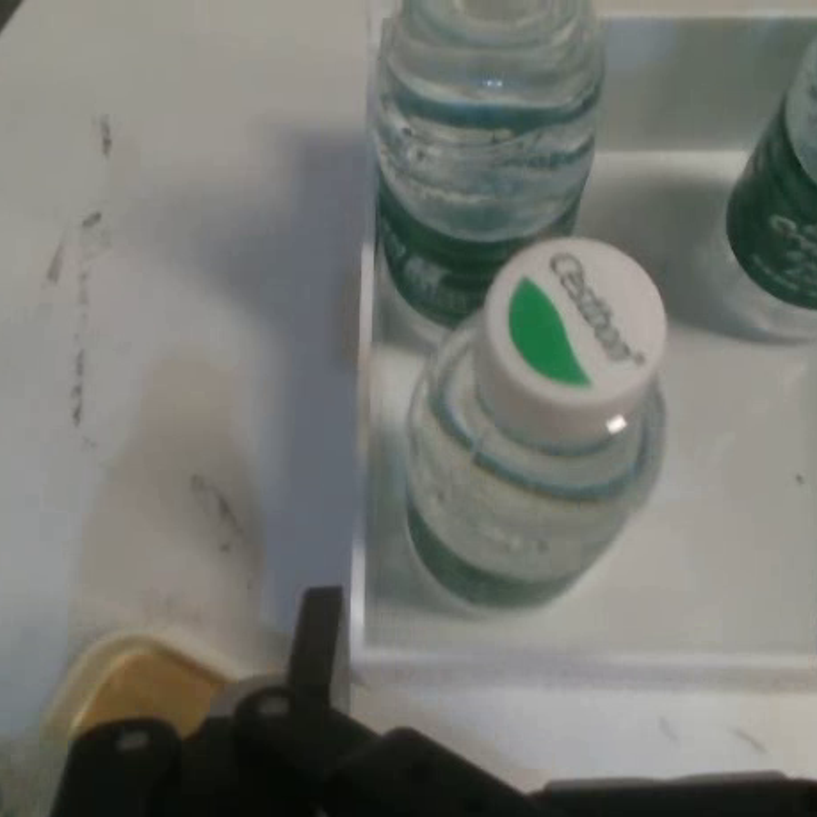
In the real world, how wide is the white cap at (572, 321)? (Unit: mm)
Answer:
32
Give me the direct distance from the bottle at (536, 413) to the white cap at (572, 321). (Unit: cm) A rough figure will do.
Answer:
2
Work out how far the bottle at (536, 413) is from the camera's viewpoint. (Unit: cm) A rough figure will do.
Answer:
19
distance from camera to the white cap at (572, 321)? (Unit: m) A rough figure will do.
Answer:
0.19
